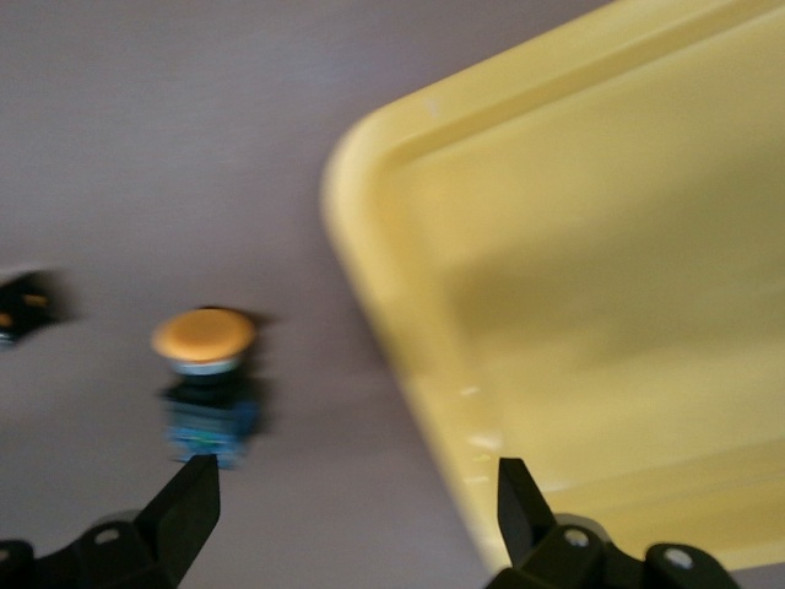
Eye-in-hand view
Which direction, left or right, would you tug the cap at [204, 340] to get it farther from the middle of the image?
left
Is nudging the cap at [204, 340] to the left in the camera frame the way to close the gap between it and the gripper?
no
